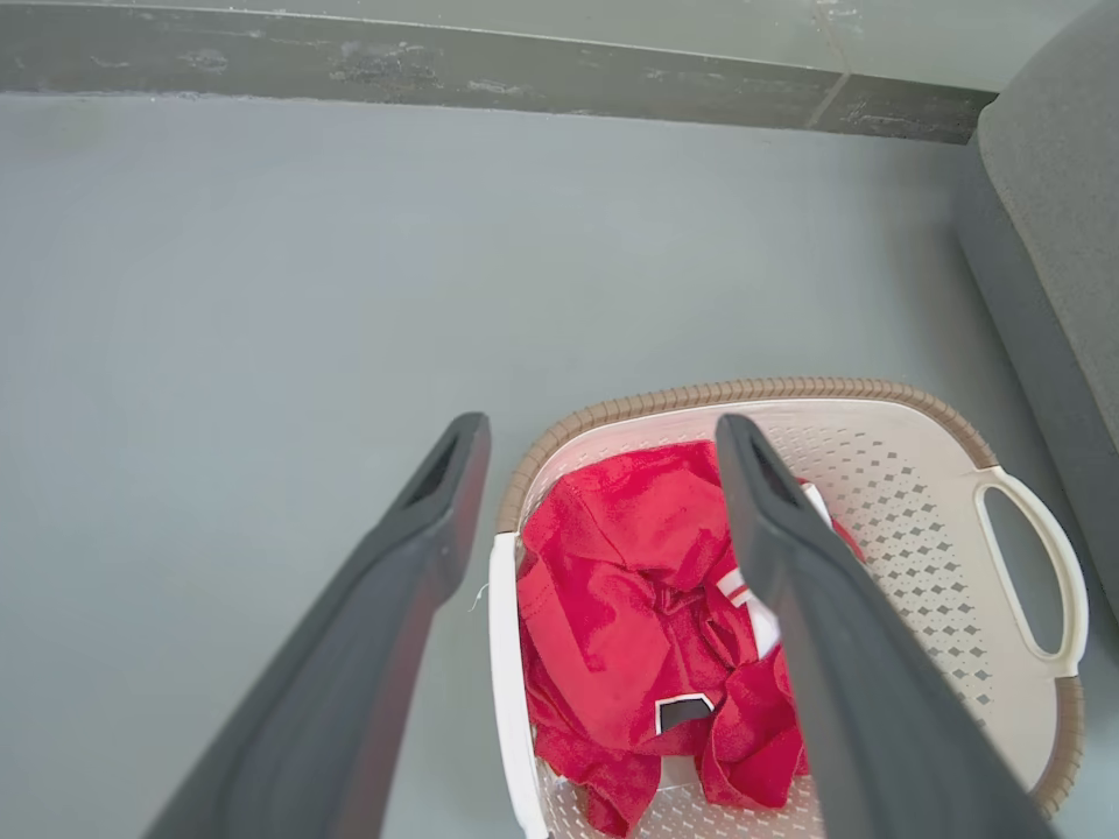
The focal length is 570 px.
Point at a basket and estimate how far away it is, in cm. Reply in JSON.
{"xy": [896, 462], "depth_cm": 34.0}
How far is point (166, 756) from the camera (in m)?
0.288
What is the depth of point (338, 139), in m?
0.445
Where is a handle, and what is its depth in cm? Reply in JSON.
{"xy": [1032, 505], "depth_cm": 28.6}
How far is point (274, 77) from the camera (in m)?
0.429
